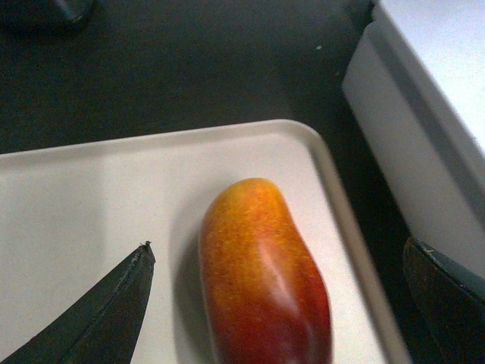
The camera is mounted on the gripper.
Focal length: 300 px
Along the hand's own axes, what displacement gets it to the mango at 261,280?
left: 0.4 cm; down: 3.0 cm; forward: 1.8 cm
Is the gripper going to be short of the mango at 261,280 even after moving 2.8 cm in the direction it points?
no
